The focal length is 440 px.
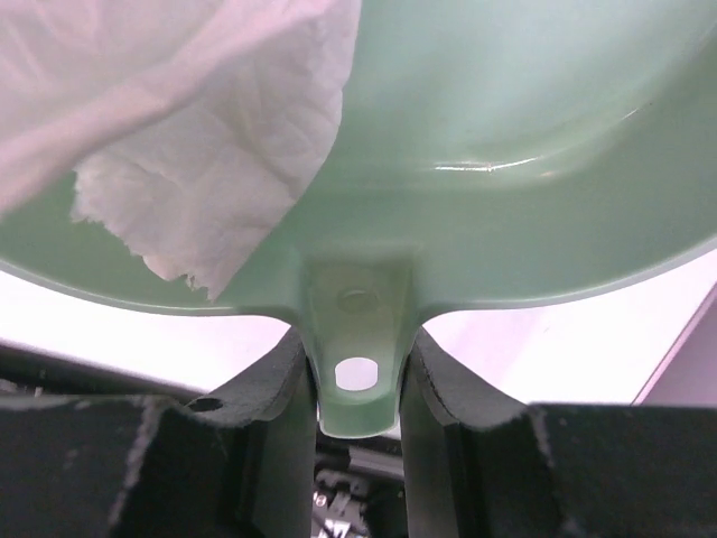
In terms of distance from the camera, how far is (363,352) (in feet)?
0.347

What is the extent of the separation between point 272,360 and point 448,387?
0.131 feet

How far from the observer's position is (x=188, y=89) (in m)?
0.082

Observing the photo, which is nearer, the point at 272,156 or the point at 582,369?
the point at 272,156

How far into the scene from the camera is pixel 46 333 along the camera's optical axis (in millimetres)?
375

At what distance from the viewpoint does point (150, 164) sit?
0.092 metres

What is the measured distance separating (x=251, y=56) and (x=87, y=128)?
3.7 cm

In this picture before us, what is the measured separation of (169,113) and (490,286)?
73 mm

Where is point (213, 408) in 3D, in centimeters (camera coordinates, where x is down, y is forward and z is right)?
(2.2, 7.1, -2.5)

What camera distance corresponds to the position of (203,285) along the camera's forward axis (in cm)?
8.9

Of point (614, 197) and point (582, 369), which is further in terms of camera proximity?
point (582, 369)

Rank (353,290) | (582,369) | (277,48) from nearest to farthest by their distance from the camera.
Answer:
1. (277,48)
2. (353,290)
3. (582,369)

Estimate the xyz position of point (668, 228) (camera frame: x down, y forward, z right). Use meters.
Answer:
(-0.008, 0.081, 0.057)

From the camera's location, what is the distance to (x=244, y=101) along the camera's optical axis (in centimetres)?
8.3

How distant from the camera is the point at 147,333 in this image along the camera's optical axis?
1.279 feet

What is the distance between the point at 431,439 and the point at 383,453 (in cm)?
47.4

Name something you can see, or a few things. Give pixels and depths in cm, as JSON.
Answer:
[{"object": "green dustpan", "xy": [504, 168], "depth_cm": 9.1}, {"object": "paper scrap", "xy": [212, 147], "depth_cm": 9.1}]

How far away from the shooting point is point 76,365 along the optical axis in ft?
1.292
